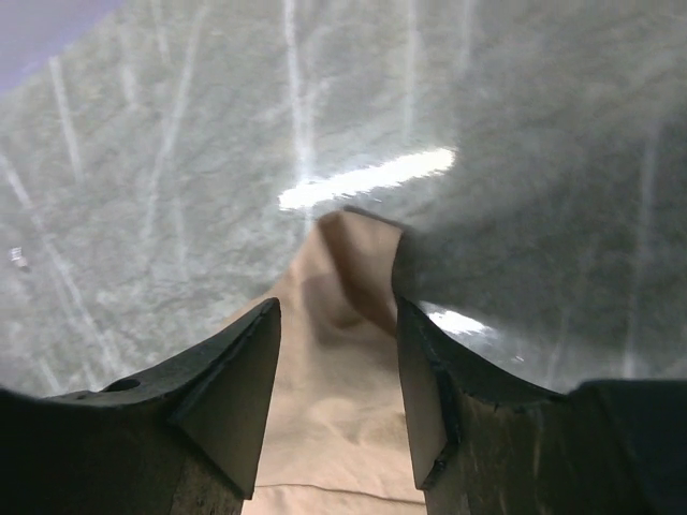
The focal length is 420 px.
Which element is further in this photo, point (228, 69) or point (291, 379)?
point (291, 379)

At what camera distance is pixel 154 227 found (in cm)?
21.5

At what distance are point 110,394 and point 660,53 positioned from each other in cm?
14.3

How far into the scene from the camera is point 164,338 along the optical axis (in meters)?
0.24

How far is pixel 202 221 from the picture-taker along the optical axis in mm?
197

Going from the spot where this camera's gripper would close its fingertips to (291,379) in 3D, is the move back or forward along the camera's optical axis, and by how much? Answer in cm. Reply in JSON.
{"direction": "forward", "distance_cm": 4.8}

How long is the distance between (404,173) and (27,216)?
10.14 inches

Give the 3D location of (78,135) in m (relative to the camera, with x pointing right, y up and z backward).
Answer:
(-0.143, 0.063, -0.219)

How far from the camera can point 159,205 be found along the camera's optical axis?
207 millimetres

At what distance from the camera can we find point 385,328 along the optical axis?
0.17 metres

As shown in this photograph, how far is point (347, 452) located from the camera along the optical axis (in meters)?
0.20

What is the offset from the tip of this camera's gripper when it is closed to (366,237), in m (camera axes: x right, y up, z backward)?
(0.011, 0.025, -0.008)

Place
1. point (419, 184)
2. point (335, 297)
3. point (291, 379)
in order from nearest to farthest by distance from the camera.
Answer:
point (419, 184) → point (335, 297) → point (291, 379)

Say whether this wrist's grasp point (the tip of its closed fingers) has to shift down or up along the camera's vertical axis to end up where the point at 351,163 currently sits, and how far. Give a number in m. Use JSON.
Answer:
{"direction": "up", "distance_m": 0.052}

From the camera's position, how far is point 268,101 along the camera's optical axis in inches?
6.32

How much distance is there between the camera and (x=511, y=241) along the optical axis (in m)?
0.14

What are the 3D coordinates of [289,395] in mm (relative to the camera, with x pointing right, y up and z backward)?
(-30, -67, -201)

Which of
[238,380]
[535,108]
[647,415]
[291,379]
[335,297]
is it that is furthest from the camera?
[291,379]

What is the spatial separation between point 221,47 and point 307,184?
62 mm

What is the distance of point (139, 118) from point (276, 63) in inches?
3.24

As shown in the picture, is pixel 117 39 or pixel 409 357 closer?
pixel 409 357

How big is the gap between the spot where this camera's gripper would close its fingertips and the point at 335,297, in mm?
22

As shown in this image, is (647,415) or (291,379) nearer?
(647,415)

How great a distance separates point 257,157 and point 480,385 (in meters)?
0.13

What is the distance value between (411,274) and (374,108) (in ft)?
0.20

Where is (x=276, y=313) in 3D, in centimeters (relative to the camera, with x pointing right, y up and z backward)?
(-2.5, -1.9, -14.0)

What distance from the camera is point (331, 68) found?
0.477 ft
